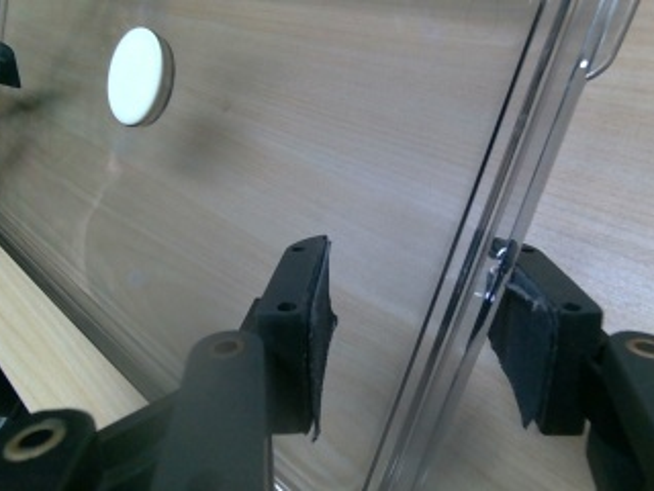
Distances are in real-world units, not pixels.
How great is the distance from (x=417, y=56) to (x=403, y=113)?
0.02m

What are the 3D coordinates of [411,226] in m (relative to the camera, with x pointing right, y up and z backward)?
(0.026, 0.006, -0.135)

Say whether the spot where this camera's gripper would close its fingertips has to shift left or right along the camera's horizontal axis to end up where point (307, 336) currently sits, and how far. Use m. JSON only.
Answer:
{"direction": "left", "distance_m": 0.023}

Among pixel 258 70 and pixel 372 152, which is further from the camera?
pixel 258 70

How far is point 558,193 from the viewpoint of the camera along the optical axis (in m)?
0.12

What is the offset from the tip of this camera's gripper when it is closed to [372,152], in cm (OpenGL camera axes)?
(-0.4, 3.8, -4.0)

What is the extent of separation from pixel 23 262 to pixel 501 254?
0.801 feet

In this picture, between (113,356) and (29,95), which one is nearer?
(113,356)

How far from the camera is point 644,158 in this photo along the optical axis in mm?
107

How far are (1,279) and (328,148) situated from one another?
192mm

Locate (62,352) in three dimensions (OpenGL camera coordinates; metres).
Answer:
(-0.111, -0.045, -0.198)

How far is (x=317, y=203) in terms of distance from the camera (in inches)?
6.13

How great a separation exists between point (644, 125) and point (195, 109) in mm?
179

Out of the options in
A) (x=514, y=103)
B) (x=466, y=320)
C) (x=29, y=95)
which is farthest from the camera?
(x=29, y=95)

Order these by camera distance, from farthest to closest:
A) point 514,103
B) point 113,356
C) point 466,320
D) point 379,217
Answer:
point 113,356
point 379,217
point 514,103
point 466,320

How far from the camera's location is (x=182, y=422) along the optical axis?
5.5 cm

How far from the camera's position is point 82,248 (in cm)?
22.2

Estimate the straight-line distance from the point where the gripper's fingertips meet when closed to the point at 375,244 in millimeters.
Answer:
30

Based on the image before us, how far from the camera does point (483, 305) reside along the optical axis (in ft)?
0.31

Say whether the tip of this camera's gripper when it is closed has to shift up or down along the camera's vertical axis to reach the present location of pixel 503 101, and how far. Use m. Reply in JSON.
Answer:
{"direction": "up", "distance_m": 0.048}

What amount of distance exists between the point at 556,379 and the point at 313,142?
0.12m

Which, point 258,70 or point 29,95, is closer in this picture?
point 258,70

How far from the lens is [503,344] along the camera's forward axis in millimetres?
87

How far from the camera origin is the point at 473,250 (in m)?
0.10

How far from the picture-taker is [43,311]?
21.4 centimetres

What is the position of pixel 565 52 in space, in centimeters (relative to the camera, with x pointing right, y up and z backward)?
(6.3, 5.1, -11.1)

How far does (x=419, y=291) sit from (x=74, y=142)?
227mm
